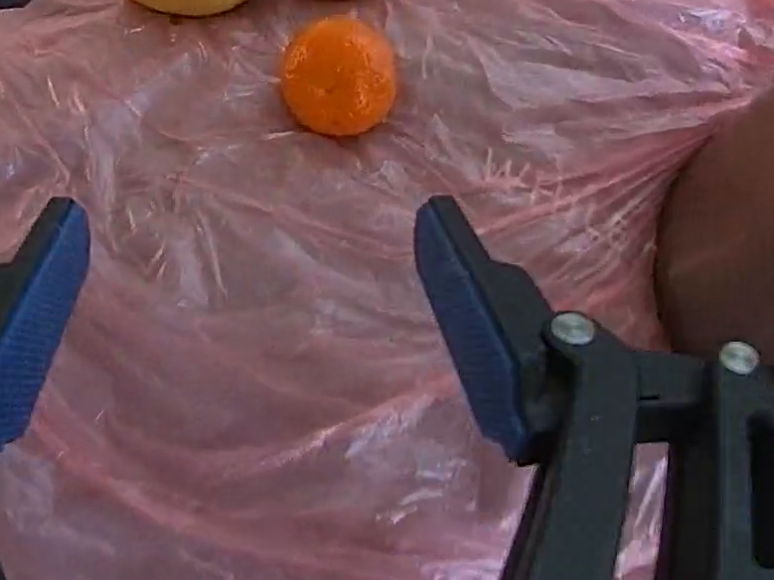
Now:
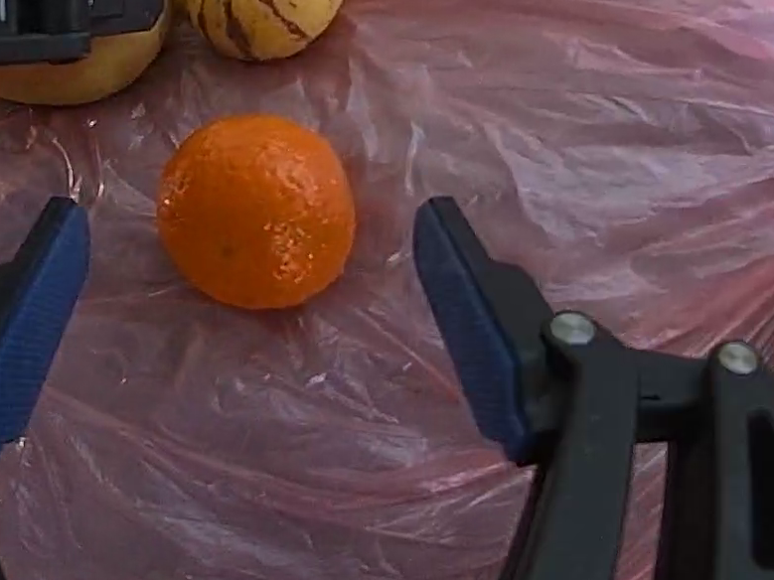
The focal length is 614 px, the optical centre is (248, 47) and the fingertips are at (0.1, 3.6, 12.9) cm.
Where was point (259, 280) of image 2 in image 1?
[345, 106]
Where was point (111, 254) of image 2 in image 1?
[238, 105]
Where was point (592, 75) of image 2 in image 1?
[534, 22]
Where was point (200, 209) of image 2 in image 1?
[313, 65]
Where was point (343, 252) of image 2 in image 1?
[387, 105]
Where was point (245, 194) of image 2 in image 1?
[342, 58]
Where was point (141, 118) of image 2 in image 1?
[248, 26]
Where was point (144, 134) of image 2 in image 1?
[252, 36]
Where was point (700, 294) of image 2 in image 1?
[599, 151]
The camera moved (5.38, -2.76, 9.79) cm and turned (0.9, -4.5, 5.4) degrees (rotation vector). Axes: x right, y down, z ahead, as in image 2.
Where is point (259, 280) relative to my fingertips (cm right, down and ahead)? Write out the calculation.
Same point in image 1: (345, 106)
Lens distortion: small
Corrected for the turn = (345, 106) rotated by (-0.9, 4.5, -5.4) degrees = (401, 105)
Shift in y = 105 - 280 = -175 px
Pixels from centre = 105 - 47 = 58 px
Depth = (focal length * move down - pixels from centre * move ahead) / shift = (614 * (-2.76) - 58 * 9.79) / (-175) = (-1694.64 - 567.82) / (-175) = -2262.46 / (-175) = 12.9 cm
Right of the camera: about 0.2 cm
Down from the camera: about 5.2 cm
Offset = (right, down, depth) - fingertips = (0.2, 5.2, 12.9) - (0.1, 3.6, 12.9) = (0.1, 1.6, 0.0) cm
Would closing now pinch that exact spot? maybe
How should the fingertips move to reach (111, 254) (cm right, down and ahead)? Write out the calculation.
Same point in image 1: (238, 105)
Lens distortion: small
Corrected for the turn = (238, 105) rotated by (-0.9, 4.5, -5.4) degrees = (292, 113)
Shift in x = 292 - 111 = 181 px
Pixels from centre = 292 - 248 = 44 px
Depth = (focal length * move right - pixels from centre * move ahead) / shift = (614 * 5.38 - 44 * 9.79) / 181 = (3303.32 - 430.76) / 181 = 2872.56 / 181 = 15.9 cm
Right of the camera: about -3.8 cm
Down from the camera: about 5.7 cm
Offset = (right, down, depth) - fingertips = (-3.8, 5.7, 15.9) - (0.1, 3.6, 12.9) = (-3.9, 2.1, 3.0) cm
Would closing now pinch that exact spot? no
